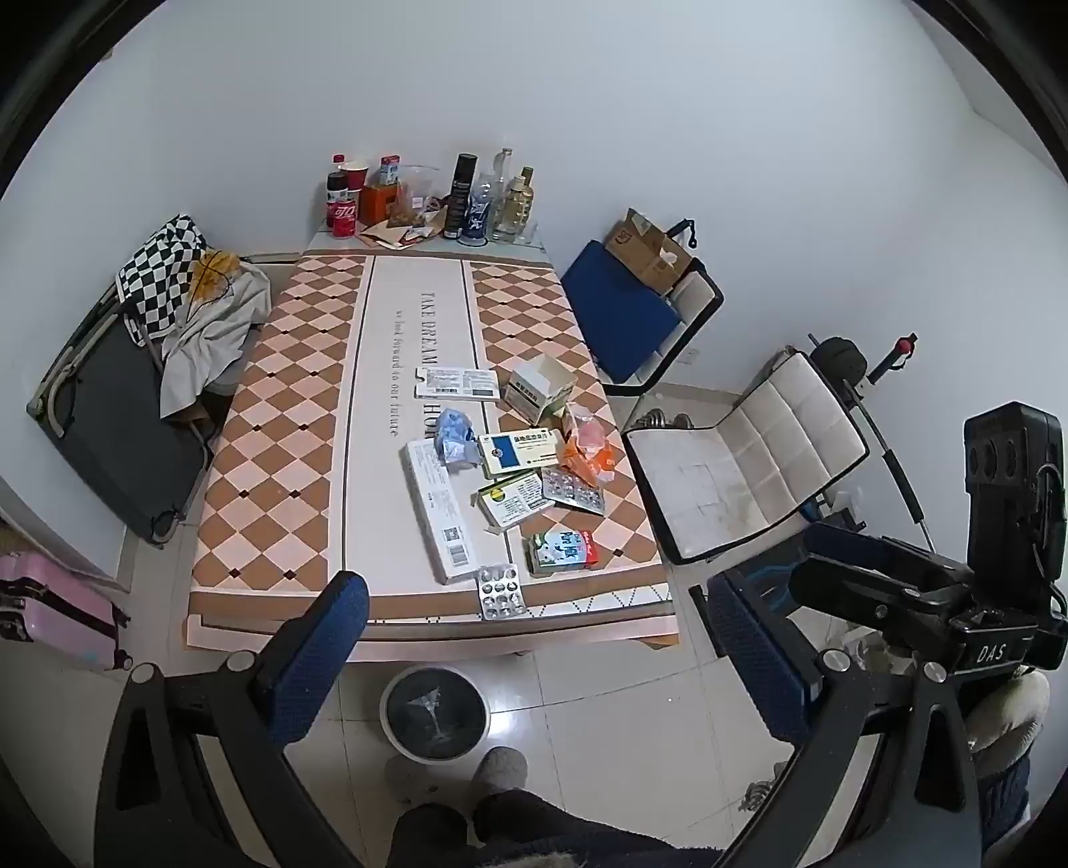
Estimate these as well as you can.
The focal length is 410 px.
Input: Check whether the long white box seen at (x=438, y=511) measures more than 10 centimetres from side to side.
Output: nope
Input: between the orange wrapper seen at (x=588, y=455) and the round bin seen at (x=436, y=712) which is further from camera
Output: round bin
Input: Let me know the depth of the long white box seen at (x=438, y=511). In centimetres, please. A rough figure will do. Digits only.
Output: 54
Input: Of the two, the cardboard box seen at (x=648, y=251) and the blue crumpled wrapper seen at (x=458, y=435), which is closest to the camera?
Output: blue crumpled wrapper
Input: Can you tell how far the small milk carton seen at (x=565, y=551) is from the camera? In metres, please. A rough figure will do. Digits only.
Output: 0.55
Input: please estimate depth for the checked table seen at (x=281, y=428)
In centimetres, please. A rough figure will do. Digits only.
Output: 57
